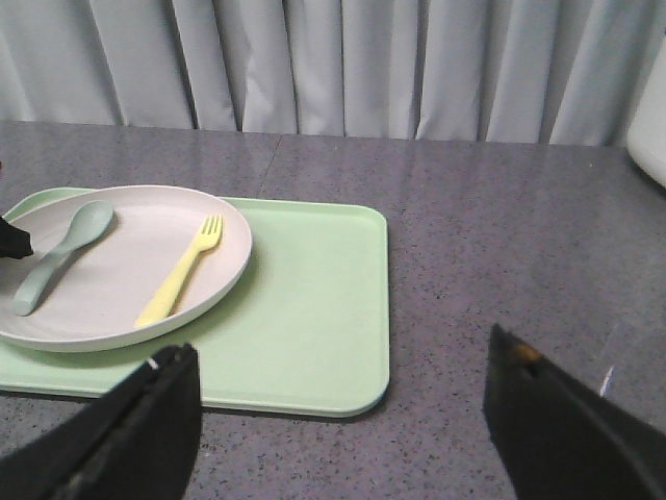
If this photo were rotated 180 degrees, which side would the fork at x=160, y=306 be on, right or left?
Answer: right
If you stood in front of the camera, facing it, which way, right or left, would you turn your head to look straight at the fork at x=160, y=306?
Answer: right
